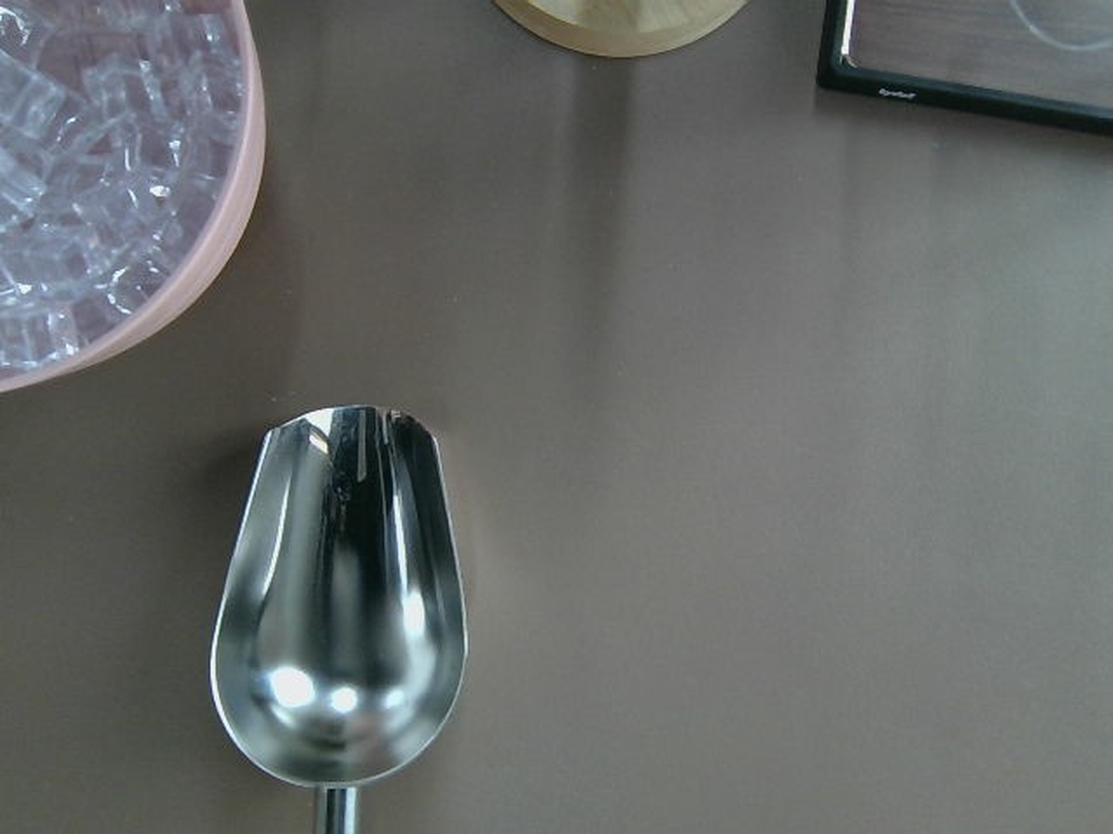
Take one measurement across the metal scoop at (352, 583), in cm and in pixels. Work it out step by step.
Actual size ≈ 14.6 cm
Opposite edges: (312, 786), (387, 412)
Size in the image = √((387 - 312)² + (786 - 412)²) = 381 px
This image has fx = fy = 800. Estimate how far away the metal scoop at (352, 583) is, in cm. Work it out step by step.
Depth = focal length × actual size / size in the image = 800 × 14.6 / 381 = 30.7 cm
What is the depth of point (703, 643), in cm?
35.2
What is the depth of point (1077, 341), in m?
0.362
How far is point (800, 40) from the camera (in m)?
0.357
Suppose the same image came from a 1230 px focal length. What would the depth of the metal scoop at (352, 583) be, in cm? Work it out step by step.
Depth = focal length × actual size / size in the image = 1230 × 14.6 / 381 = 47.1 cm
